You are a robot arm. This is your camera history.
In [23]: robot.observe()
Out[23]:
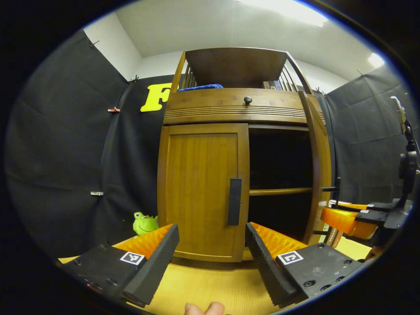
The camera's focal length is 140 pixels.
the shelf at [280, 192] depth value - 35 centimetres
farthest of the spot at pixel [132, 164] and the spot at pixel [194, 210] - The spot at pixel [132, 164]
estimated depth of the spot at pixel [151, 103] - 95 centimetres
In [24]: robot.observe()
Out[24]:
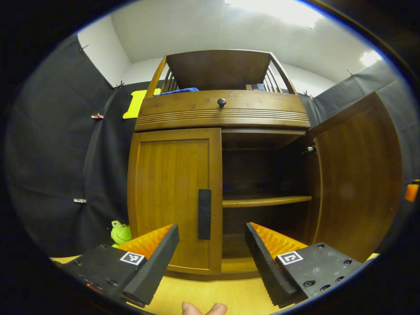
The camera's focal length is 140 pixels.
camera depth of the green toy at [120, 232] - 42 centimetres
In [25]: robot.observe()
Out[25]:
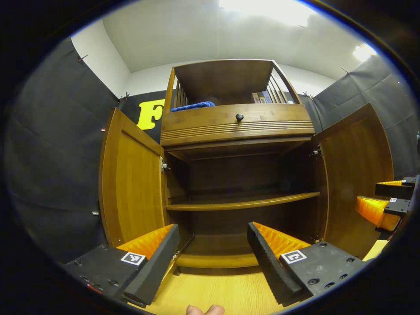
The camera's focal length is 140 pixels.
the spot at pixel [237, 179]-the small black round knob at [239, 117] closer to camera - The small black round knob at [239, 117]
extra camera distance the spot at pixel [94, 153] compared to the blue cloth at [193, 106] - 19 centimetres
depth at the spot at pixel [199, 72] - 68 centimetres
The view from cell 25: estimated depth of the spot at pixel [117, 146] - 22 centimetres
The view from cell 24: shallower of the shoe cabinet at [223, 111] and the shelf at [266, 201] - The shelf
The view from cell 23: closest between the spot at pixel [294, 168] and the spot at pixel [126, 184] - The spot at pixel [294, 168]
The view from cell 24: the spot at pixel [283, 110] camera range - 38 centimetres
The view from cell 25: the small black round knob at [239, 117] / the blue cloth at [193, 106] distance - 22 centimetres
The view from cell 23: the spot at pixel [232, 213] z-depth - 35 centimetres
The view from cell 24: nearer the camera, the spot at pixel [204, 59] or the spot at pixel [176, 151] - The spot at pixel [176, 151]
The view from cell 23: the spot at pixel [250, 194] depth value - 38 centimetres
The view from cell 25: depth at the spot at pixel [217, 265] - 38 centimetres
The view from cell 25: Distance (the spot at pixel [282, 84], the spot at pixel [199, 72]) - 106 centimetres
